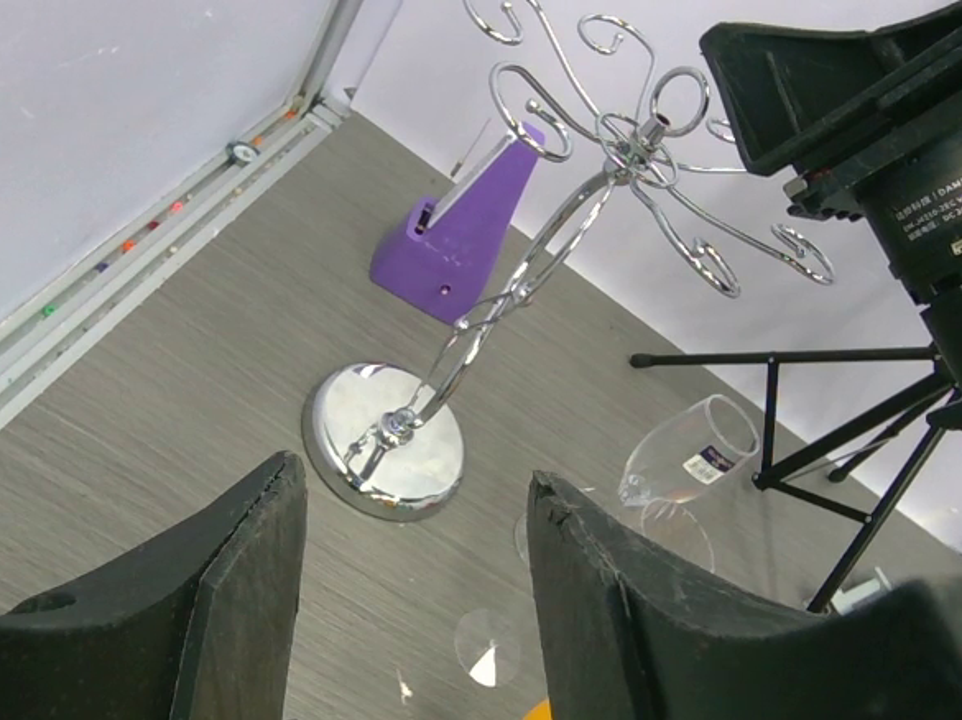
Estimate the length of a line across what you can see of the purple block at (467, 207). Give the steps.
True size ≈ 17.5 cm
Endpoints: (410, 303), (501, 152)
Size in the image = √((501 - 410)² + (303 - 152)²) = 176 px
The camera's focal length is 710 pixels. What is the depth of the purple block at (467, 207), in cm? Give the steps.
Distance from the camera = focal length × true size / size in the image = 710 × 17.5 / 176 = 70.6 cm
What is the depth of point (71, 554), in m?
0.435
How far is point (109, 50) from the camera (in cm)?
45.5
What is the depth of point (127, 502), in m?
0.471
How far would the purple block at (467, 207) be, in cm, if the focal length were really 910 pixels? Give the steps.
Distance from the camera = focal length × true size / size in the image = 910 × 17.5 / 176 = 90.5 cm
